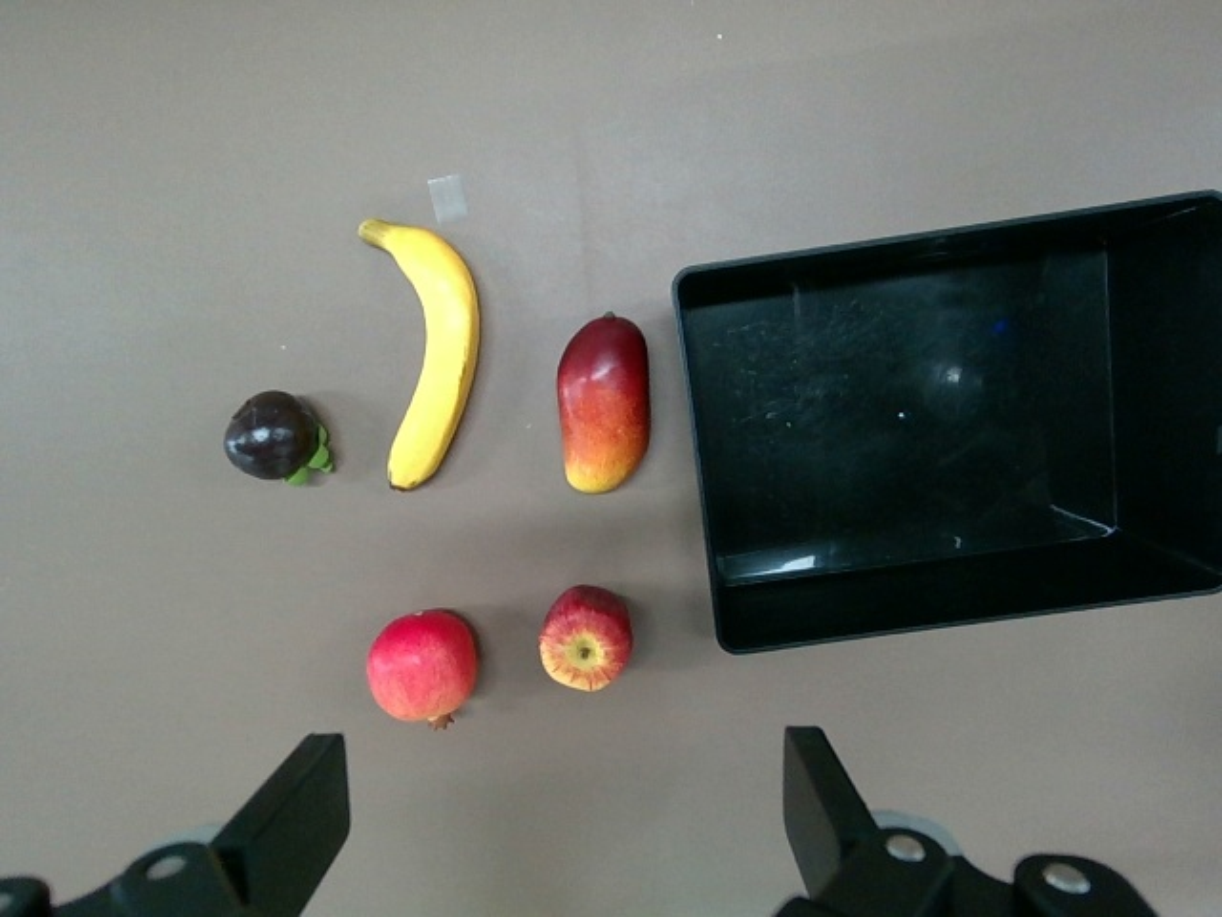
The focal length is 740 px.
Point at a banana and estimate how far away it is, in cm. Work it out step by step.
Location: (434, 268)
Edge pixels: (414, 228), (441, 459)
Size in pixels = √((441 - 414)² + (459 - 228)²) = 233 px
Actual size ≈ 16.1 cm
Depth = focal length · actual size / size in pixels = 740 · 16.1 / 233 = 51.1 cm
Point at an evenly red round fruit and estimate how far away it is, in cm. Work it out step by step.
Location: (422, 667)
Edge pixels: (407, 719), (437, 610)
Size in pixels = √((437 - 407)² + (719 - 610)²) = 113 px
Actual size ≈ 7.8 cm
Depth = focal length · actual size / size in pixels = 740 · 7.8 / 113 = 51.1 cm
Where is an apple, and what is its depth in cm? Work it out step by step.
Location: (587, 625)
Edge pixels: (570, 687), (603, 589)
Size in pixels = √((603 - 570)² + (687 - 589)²) = 103 px
Actual size ≈ 7.3 cm
Depth = focal length · actual size / size in pixels = 740 · 7.3 / 103 = 52.4 cm
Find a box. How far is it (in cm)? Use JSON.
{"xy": [957, 425], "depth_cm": 53.6}
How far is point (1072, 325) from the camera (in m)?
0.523
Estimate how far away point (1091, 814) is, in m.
0.584
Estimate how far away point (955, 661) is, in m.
0.568
